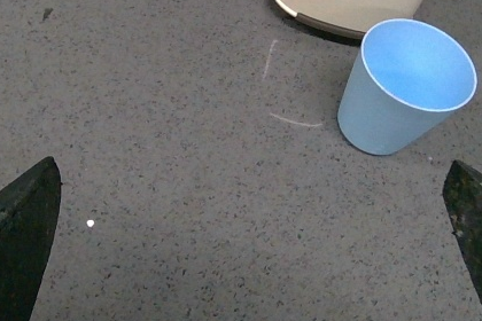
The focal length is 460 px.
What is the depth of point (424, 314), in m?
0.28
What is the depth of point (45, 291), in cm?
27.4
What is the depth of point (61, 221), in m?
0.30
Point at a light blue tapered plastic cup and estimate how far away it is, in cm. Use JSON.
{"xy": [414, 75], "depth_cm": 34.8}
